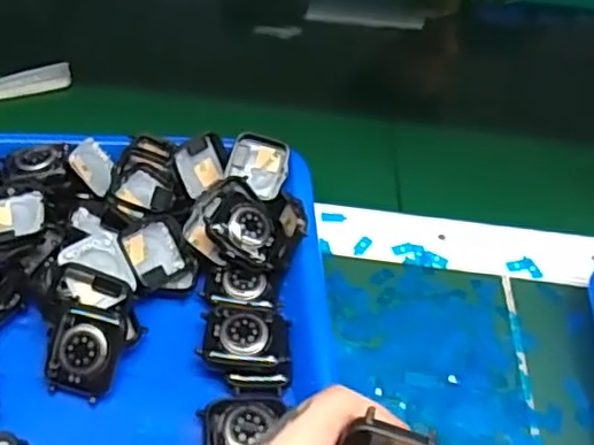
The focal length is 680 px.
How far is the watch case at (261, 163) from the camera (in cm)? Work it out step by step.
Edges: (228, 157), (287, 176)
True size ~ 4.1 cm
Size in pixels = sqrt((287 - 228)**2 + (176 - 157)**2) = 62 px
Depth = focal length * true size / size in pixels = 680 * 4.1 / 62 = 45.0 cm
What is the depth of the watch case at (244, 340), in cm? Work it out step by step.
Edges: (199, 351), (290, 351)
True size ~ 4.9 cm
Size in pixels = 290 - 199 = 91 px
Depth = focal length * true size / size in pixels = 680 * 4.9 / 91 = 36.6 cm
